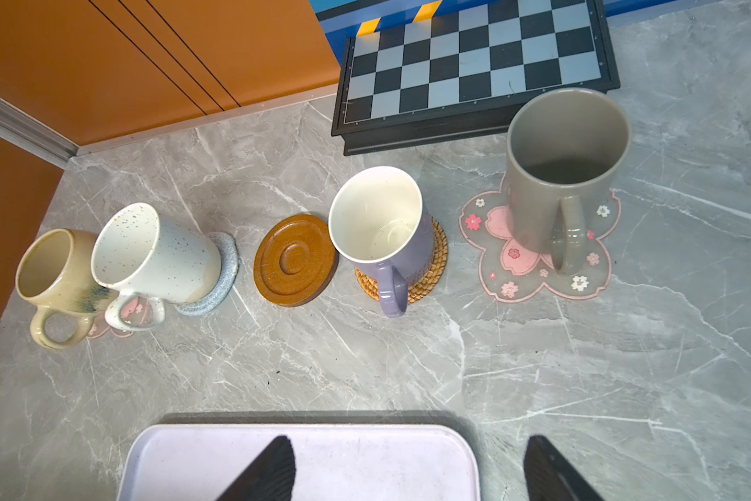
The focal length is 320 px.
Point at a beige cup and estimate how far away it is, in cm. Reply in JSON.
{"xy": [56, 283], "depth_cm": 36.6}
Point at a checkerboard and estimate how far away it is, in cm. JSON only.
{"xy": [474, 59], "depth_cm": 37.8}
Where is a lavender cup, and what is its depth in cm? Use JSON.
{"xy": [382, 233], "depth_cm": 36.1}
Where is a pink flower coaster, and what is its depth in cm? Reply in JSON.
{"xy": [510, 279], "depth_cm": 32.0}
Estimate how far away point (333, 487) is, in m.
0.299
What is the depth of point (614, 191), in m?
0.321
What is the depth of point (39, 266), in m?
0.404
